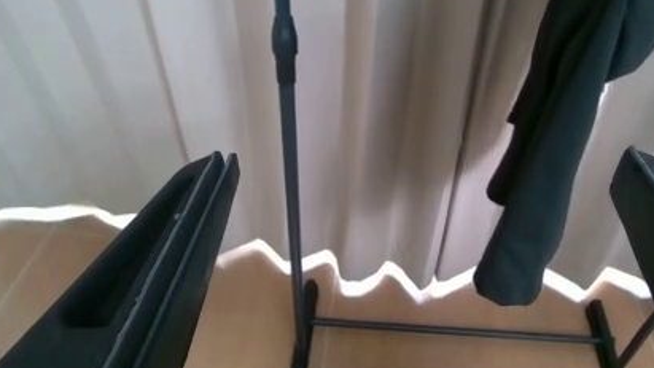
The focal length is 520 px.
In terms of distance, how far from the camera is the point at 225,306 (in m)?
1.430

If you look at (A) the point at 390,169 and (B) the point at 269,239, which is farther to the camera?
(B) the point at 269,239

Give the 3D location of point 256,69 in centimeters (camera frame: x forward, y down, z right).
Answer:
(110.1, -23.6, -14.1)

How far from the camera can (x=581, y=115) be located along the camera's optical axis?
536mm

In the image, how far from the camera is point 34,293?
4.880 feet

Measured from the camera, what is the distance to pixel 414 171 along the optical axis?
121.3 centimetres

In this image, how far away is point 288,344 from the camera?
1.334m

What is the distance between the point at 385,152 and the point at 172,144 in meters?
0.532

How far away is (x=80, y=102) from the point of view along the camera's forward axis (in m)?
1.287

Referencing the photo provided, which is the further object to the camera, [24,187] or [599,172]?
[24,187]

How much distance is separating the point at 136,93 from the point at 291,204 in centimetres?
53.9

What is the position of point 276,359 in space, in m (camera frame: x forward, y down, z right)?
(1.305, 0.435, -0.124)

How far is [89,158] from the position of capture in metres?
1.422

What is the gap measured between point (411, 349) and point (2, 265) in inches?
46.19

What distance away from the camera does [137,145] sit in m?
1.356

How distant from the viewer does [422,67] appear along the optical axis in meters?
1.045

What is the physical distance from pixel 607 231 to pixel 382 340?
2.131 feet

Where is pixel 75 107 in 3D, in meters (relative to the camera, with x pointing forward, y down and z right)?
(1.303, -0.180, -0.589)

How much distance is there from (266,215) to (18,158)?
0.663 meters

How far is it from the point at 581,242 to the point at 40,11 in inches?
54.22

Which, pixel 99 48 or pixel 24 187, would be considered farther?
pixel 24 187
